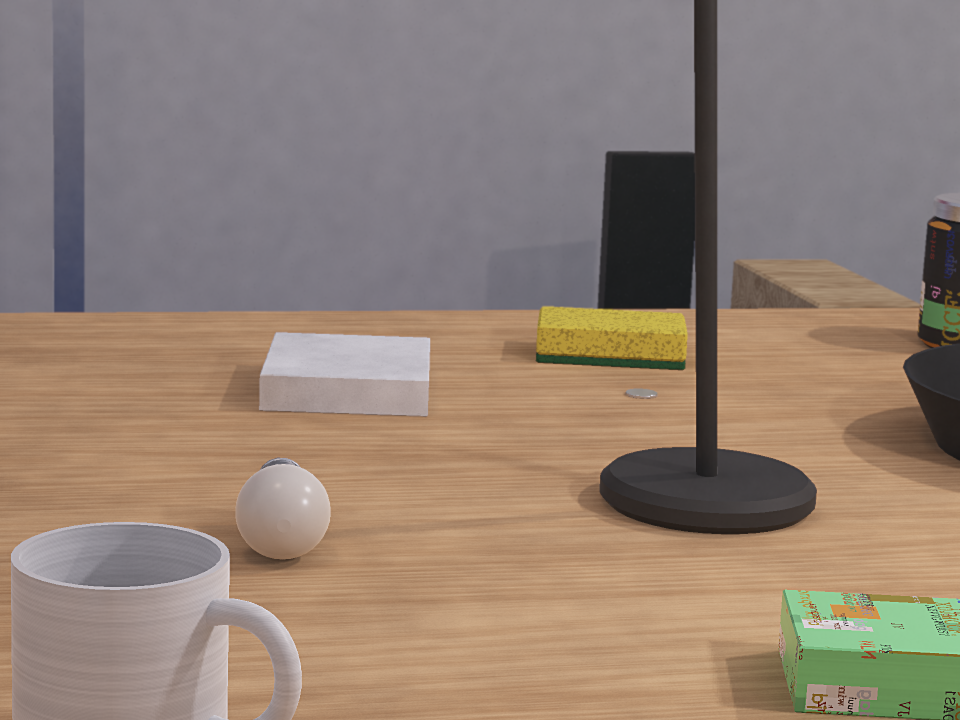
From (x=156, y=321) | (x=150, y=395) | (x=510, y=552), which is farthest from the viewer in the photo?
(x=156, y=321)

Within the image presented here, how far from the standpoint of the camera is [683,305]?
410.2 cm

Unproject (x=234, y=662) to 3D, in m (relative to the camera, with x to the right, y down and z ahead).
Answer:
(-0.106, 0.130, 0.907)

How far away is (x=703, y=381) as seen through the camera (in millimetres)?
1137

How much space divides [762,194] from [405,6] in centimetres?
87.4

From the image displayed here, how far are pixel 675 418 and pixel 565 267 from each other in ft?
10.838

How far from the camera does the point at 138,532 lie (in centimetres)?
82.5

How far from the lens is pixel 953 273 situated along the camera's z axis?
1.567m

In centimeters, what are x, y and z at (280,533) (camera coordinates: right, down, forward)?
(-9.7, 8.4, 102.3)

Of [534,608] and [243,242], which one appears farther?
[243,242]

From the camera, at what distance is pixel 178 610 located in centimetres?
76.1

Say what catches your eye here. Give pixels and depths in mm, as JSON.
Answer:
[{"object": "box", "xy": [346, 375], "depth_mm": 1331}, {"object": "sponge", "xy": [611, 338], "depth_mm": 1489}]

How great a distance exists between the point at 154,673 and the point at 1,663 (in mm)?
160

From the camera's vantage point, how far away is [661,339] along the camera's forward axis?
148.7 cm

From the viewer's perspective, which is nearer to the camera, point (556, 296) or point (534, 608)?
point (534, 608)

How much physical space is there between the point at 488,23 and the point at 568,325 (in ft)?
10.319

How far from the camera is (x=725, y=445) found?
4.250 ft

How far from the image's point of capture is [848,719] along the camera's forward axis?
0.872 metres
